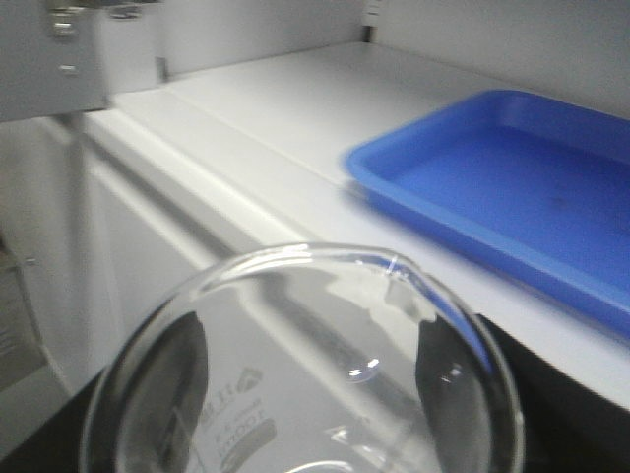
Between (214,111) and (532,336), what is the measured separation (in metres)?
0.351

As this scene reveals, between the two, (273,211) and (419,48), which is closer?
(273,211)

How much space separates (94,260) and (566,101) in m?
0.620

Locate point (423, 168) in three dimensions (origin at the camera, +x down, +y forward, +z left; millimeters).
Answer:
(-42, 399, -91)

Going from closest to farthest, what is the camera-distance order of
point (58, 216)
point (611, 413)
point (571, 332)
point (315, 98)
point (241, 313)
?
point (611, 413), point (241, 313), point (571, 332), point (315, 98), point (58, 216)

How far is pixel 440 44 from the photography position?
68.5 centimetres

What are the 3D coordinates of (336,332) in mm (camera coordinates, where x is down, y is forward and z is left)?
(27, 117, -6)

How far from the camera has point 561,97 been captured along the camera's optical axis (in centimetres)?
59.1

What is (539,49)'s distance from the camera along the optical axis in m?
0.592

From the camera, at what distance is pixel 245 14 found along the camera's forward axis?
59.4 centimetres

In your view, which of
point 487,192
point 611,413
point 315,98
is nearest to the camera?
point 611,413

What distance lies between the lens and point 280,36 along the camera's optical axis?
25.46 inches

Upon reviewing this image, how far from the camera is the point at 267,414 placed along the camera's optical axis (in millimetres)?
128

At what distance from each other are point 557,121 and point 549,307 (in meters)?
0.249

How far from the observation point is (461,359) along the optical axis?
9.4 cm

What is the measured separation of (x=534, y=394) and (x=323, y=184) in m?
0.299

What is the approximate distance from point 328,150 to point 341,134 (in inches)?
1.49

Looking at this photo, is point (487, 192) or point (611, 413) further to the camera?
point (487, 192)

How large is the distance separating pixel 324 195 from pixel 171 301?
25.7 cm

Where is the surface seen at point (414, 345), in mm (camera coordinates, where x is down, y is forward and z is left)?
(28, 108, -22)

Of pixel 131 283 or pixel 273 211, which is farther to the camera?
pixel 131 283

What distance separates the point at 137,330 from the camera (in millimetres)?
96

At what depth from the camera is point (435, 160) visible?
0.410m
